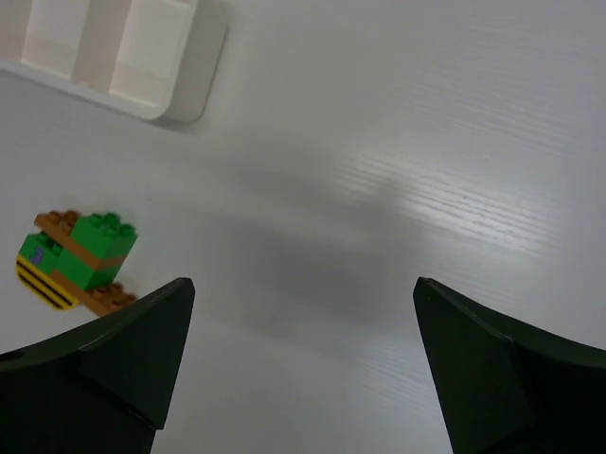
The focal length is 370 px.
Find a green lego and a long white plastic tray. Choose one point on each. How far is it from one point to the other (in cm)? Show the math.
Green lego: at (39, 248), depth ≈ 28.0 cm
Long white plastic tray: at (139, 57), depth ≈ 28.2 cm
Gap in the image plane ≈ 16.5 cm
Depth gap = 28.2 - 28.0 = 0.2 cm
Straight-line distance = sqrt(gap in the image plane^2 + depth gap^2) = sqrt(16.5^2 + 0.2^2) = 16.5 cm
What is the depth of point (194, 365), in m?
0.30
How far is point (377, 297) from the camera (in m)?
0.27
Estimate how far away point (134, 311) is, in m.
0.10
